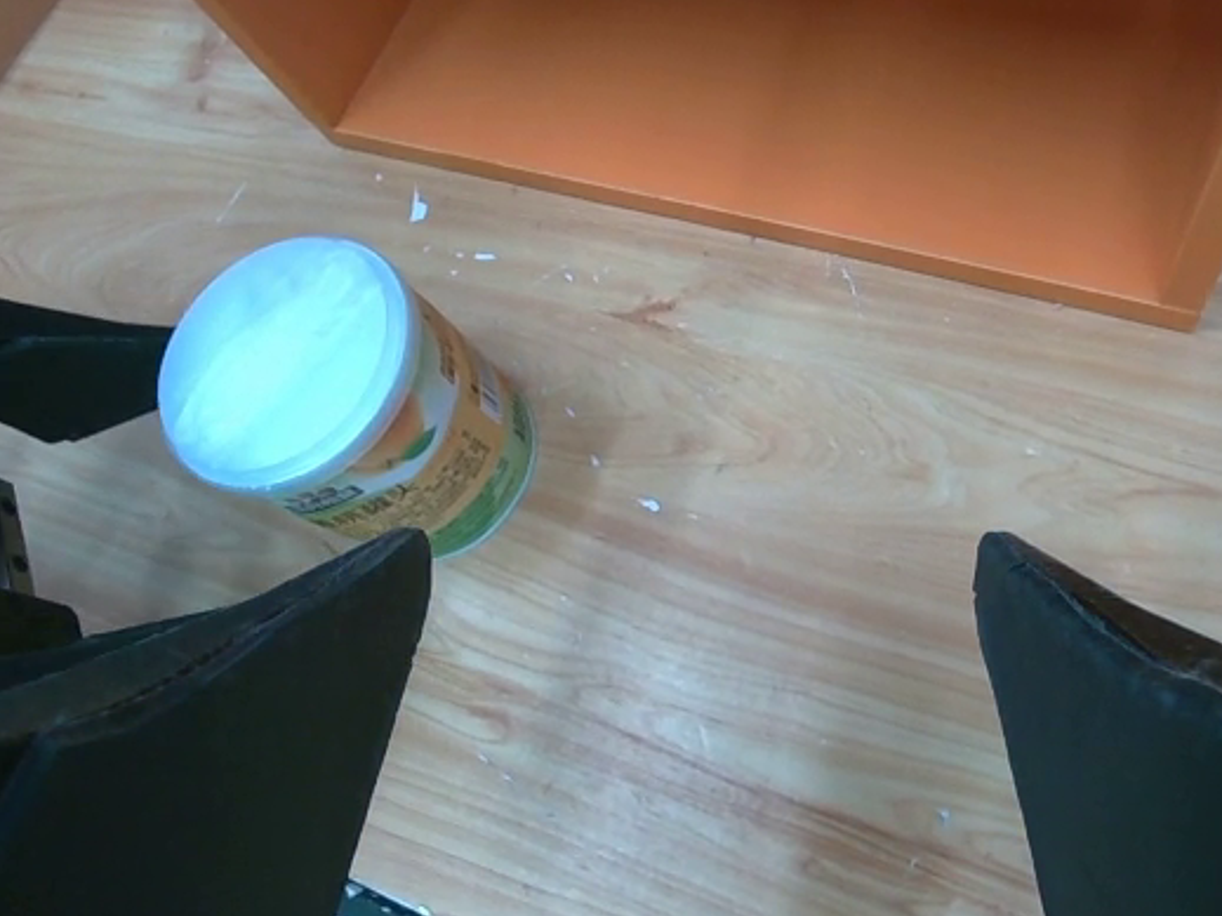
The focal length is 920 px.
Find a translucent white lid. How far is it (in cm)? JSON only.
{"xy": [286, 373], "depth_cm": 24.2}
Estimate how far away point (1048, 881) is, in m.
0.117
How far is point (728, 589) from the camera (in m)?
0.282
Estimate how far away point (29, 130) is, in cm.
44.0
